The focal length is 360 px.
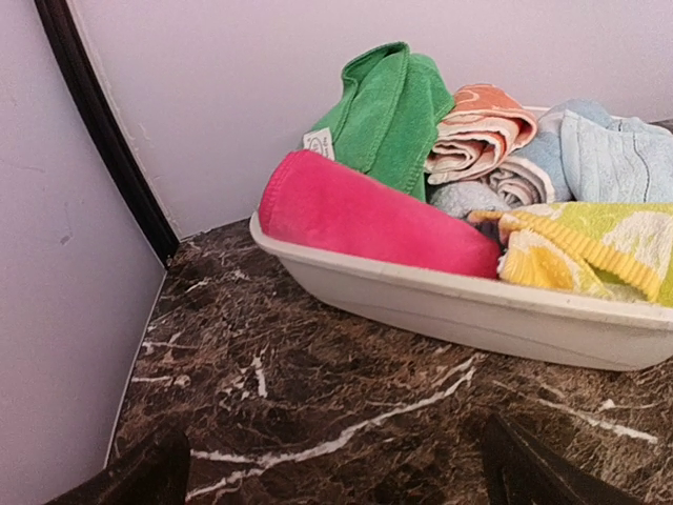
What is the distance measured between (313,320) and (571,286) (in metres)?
0.193

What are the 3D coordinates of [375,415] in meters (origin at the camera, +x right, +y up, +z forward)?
(0.030, -0.100, 0.207)

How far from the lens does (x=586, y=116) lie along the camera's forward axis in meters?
0.231

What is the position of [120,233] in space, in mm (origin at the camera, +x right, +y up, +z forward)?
(-264, 26, 409)

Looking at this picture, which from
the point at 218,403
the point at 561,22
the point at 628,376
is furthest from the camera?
the point at 561,22

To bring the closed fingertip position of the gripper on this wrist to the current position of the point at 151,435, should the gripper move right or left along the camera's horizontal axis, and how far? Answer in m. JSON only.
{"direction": "left", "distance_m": 0.137}

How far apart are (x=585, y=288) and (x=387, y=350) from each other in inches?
5.48

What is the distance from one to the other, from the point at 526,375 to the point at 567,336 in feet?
0.177

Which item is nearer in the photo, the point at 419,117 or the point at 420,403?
the point at 420,403

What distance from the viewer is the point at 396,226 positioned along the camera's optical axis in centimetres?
20.7

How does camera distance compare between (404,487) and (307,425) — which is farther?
(307,425)

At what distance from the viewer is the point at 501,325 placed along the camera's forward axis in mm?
175

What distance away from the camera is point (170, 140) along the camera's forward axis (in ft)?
1.384

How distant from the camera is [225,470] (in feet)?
0.648

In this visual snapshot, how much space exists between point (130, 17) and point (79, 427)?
0.447m

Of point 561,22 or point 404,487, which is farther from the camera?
point 561,22

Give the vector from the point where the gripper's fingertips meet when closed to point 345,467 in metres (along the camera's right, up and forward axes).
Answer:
(0.008, -0.070, 0.092)

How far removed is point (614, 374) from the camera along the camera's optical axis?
170 millimetres

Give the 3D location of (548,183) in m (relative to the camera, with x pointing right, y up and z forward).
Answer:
(0.150, 0.047, 0.210)

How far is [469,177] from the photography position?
254 millimetres

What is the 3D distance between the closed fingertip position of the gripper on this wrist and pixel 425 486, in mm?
113

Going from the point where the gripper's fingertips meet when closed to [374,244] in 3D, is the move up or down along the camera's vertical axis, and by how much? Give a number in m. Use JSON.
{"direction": "up", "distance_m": 0.059}

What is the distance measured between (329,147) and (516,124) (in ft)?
0.481

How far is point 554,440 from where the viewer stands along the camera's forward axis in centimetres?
15.7

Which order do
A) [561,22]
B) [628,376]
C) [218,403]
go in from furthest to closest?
[561,22] > [218,403] > [628,376]

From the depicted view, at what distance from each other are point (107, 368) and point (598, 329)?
1.347ft

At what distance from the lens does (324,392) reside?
23.0 centimetres
